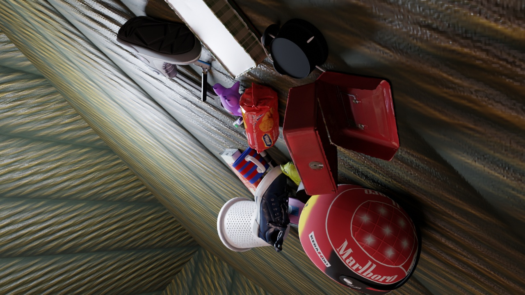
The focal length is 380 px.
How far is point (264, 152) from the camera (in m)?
0.997
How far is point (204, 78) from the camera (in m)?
0.897
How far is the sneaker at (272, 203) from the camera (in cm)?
104.3
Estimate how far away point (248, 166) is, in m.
0.991
